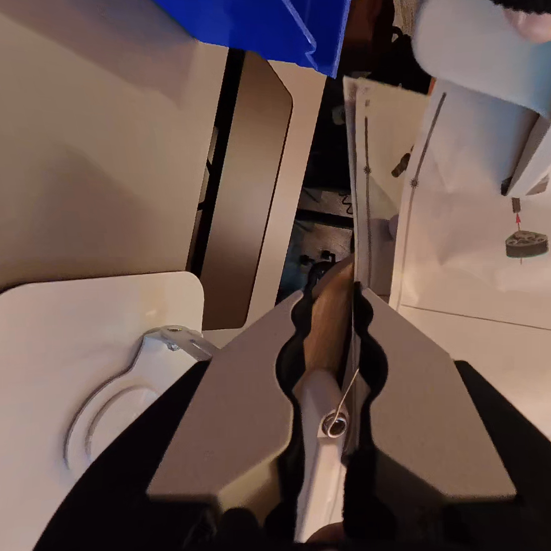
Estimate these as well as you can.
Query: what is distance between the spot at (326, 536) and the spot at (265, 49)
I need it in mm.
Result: roughly 282mm
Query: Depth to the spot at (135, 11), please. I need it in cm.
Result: roughly 24.7cm
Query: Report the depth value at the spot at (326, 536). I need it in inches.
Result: roughly 5.7in
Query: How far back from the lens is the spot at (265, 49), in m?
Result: roughly 0.255m
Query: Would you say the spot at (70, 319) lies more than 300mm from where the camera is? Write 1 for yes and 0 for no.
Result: 0
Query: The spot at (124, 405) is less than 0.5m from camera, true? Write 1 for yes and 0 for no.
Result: 1
